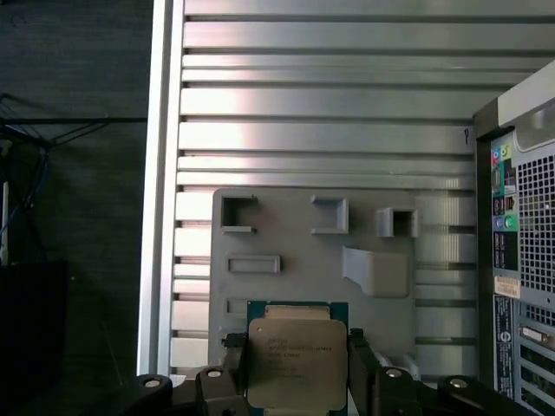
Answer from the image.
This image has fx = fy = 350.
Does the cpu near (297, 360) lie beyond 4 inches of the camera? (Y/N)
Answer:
Y
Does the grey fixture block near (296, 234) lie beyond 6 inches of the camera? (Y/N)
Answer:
Y
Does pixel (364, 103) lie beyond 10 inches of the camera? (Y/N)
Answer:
Y
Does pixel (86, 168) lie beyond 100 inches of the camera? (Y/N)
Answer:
N
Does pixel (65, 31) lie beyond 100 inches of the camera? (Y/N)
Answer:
N
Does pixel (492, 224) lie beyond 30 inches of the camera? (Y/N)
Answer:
N
